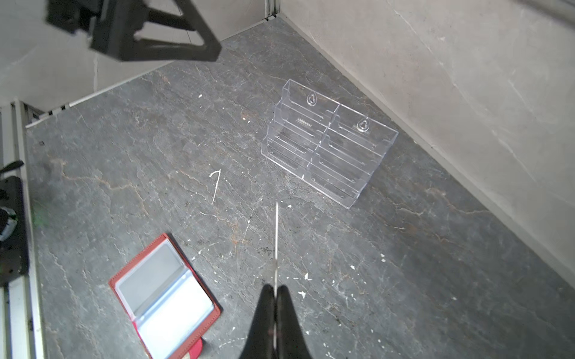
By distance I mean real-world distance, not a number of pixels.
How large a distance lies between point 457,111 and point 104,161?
2.245 ft

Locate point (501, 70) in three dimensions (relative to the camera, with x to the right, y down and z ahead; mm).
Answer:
(324, -146, 290)

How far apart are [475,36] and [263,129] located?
36.4 centimetres

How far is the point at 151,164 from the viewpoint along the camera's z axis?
41.4cm

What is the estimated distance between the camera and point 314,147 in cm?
41.8

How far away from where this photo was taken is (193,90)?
19.48 inches

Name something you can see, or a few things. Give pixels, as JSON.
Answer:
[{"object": "thin dark card", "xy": [276, 236]}]

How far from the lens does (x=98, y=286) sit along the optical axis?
325mm

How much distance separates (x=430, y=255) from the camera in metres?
0.330

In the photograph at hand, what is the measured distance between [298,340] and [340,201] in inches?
12.85

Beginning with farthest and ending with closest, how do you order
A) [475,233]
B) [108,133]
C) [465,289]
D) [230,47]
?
[230,47] → [108,133] → [475,233] → [465,289]

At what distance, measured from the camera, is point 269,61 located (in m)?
0.527

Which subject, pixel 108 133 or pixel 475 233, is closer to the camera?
pixel 475 233

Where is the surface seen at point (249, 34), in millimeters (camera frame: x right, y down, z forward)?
(-74, -386, 574)

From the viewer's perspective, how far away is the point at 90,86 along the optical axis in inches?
21.60

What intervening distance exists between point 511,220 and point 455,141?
6.06 inches

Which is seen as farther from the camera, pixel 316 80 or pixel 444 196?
pixel 316 80

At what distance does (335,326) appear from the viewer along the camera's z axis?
0.968 feet
